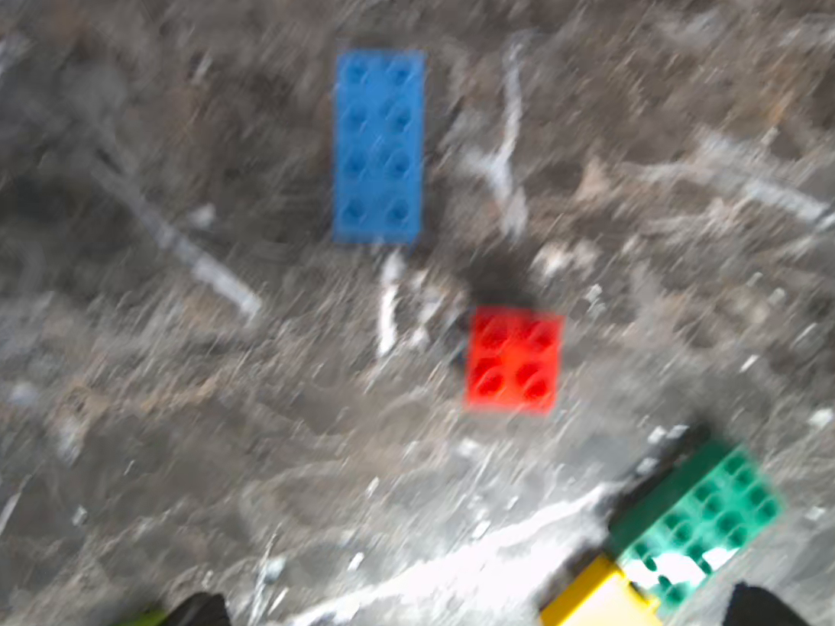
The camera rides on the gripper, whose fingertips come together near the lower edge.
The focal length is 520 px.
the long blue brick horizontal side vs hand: left
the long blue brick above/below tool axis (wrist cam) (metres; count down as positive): -0.055
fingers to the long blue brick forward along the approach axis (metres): 0.139
